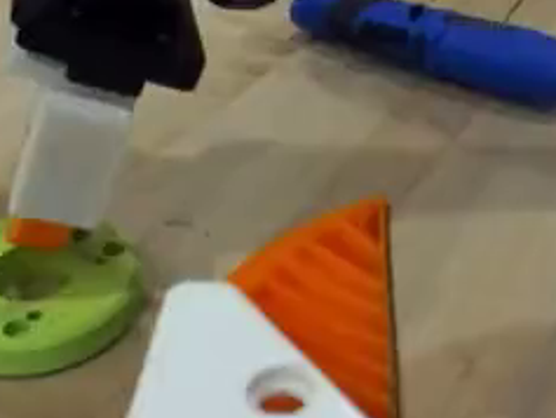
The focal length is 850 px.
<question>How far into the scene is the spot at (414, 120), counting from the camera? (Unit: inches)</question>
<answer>20.6 in</answer>
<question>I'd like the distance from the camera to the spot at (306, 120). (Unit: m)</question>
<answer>0.521 m</answer>
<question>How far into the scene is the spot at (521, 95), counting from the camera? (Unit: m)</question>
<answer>0.530 m</answer>
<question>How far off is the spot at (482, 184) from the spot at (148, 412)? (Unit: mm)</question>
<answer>393 mm</answer>
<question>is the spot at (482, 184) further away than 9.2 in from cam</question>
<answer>Yes</answer>
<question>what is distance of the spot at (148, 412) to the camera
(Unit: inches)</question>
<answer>4.1 in</answer>
